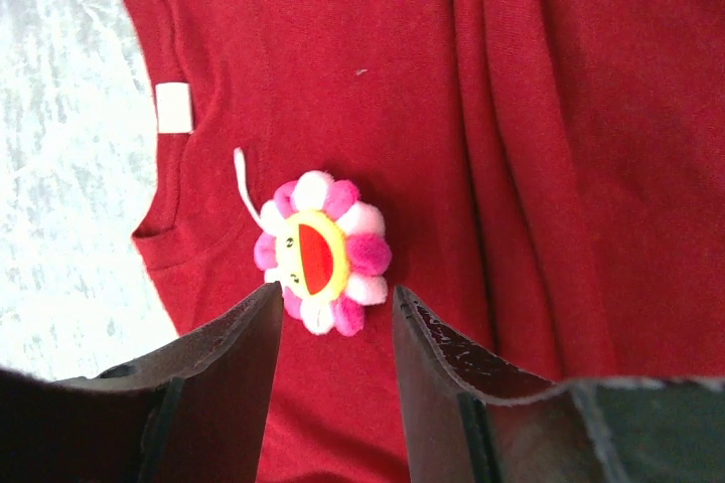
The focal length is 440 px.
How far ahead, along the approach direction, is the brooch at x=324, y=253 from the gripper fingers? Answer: 2.9cm.
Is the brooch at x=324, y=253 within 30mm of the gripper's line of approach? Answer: yes
